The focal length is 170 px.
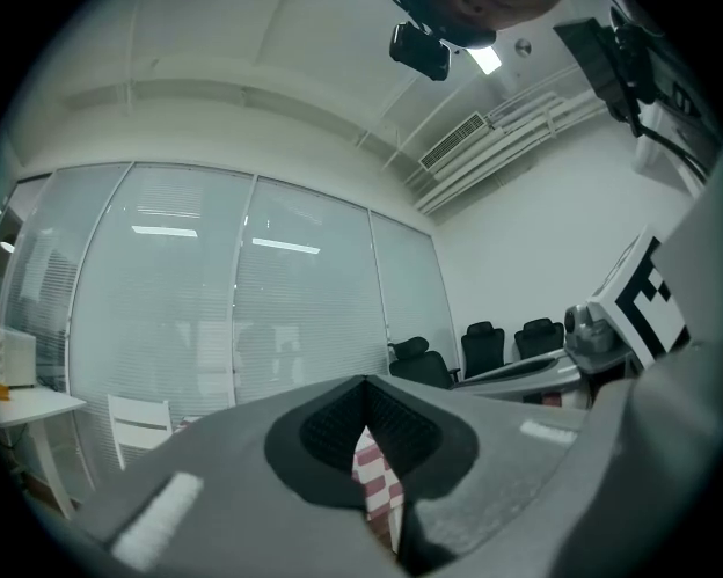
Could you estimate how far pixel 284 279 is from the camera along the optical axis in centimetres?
98.9

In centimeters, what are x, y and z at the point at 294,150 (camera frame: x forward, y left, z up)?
(130.9, 61.8, 129.4)

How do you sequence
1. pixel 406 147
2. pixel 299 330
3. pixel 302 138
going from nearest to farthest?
pixel 299 330 → pixel 302 138 → pixel 406 147

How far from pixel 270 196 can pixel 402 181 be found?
6.180ft

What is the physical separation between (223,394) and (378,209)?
6.215 feet

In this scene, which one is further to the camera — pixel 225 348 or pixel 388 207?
pixel 388 207

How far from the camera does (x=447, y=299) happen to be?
197.4cm

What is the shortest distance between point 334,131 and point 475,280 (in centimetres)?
245.3

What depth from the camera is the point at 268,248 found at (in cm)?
97.9

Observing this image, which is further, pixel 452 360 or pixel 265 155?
pixel 452 360

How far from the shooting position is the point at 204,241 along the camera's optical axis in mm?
761

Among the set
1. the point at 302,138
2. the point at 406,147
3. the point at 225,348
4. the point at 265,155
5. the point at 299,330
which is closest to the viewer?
the point at 225,348

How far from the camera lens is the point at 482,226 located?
5.875 feet

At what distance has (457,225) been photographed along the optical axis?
205.7 cm

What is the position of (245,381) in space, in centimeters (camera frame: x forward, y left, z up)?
(71.3, 57.6, -46.2)

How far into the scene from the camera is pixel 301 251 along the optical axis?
3.620 feet

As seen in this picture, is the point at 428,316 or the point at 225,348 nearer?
the point at 225,348

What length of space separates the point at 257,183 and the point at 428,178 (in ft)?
6.850

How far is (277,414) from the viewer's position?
6.2 centimetres

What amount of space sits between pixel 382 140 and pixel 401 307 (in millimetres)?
1915

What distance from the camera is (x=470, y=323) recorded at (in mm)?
1804

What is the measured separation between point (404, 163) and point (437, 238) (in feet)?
3.782

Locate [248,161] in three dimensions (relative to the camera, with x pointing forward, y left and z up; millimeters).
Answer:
(1027, 871, 985)
